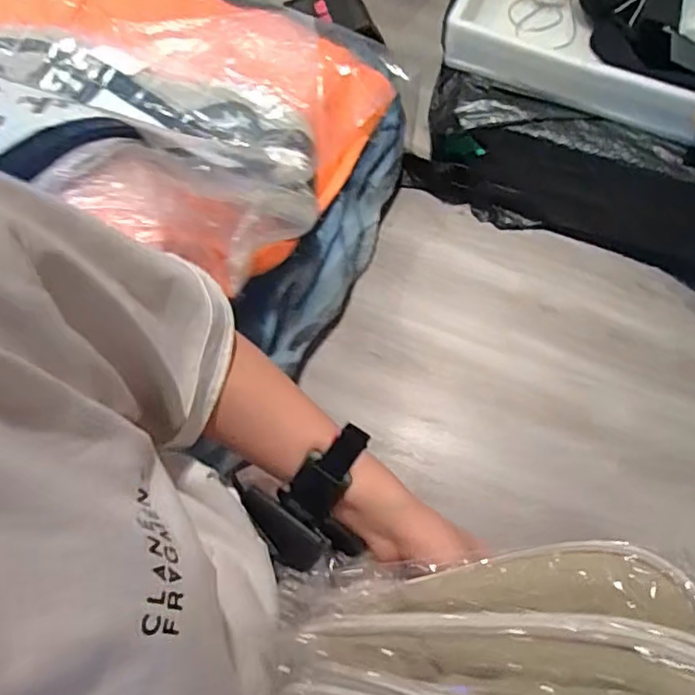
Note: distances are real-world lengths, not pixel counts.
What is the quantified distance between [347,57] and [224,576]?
1199 millimetres

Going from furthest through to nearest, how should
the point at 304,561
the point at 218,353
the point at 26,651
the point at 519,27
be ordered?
the point at 519,27 → the point at 304,561 → the point at 218,353 → the point at 26,651

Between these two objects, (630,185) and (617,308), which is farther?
(617,308)

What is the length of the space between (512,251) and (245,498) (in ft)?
4.303

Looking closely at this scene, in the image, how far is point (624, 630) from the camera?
27.1 cm

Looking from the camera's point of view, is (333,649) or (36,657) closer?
(36,657)

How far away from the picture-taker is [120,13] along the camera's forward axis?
4.362 ft

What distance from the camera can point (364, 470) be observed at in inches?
15.79

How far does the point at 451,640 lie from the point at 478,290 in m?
1.301

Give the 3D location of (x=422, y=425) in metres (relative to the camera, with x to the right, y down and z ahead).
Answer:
(0.192, 0.194, 1.405)

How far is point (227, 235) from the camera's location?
2.935 ft

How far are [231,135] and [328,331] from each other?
0.521m

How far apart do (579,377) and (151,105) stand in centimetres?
115.2

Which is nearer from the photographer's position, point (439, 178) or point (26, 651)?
point (26, 651)

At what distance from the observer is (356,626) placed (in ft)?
1.142

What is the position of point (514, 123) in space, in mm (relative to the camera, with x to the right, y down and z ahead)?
(397, -523, 1306)

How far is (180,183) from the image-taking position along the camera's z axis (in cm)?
87.5

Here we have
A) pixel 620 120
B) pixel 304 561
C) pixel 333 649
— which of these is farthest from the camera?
pixel 620 120

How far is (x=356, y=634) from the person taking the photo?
34.3 cm

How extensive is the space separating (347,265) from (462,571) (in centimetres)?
108.1

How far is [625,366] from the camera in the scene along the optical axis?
4.668 ft

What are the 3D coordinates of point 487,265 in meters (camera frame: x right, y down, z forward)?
(0.395, -0.226, 1.555)

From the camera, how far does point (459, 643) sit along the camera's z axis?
30.4 cm
